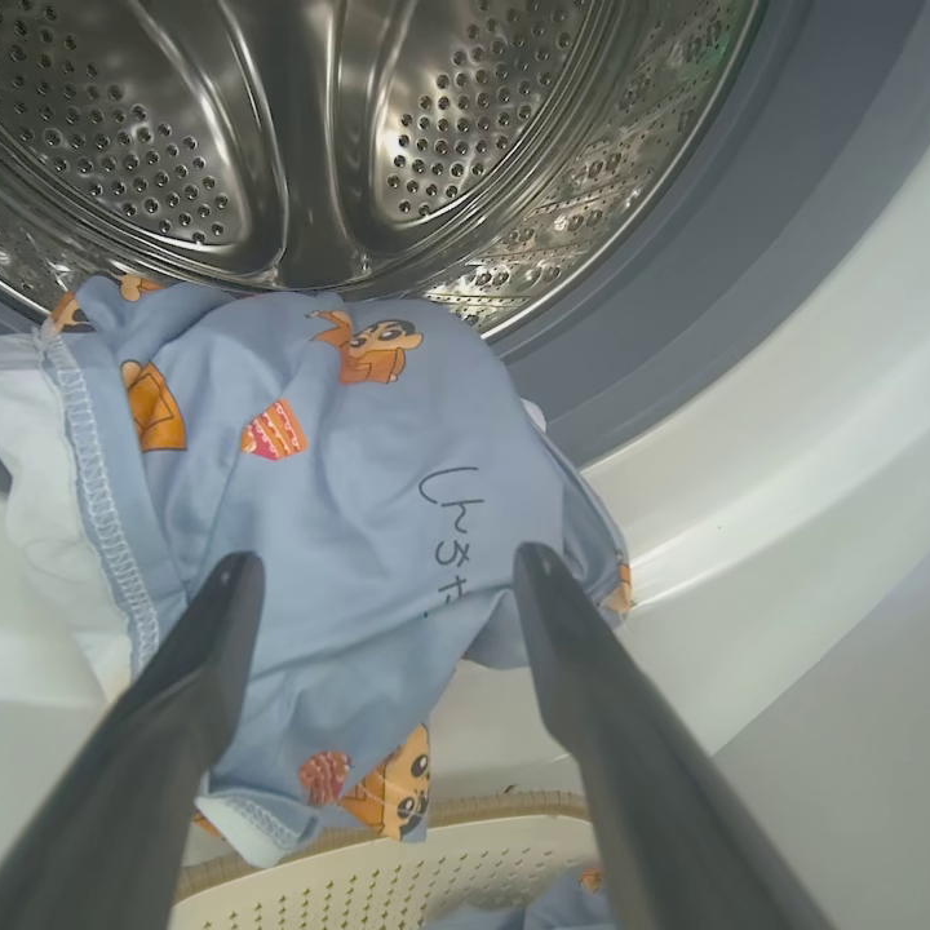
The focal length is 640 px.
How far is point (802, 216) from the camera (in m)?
0.17
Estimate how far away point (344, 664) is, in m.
0.16
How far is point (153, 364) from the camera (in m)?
0.18
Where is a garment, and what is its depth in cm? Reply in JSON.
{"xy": [355, 516], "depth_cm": 16.5}
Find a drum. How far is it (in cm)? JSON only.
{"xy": [277, 131], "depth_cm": 43.3}
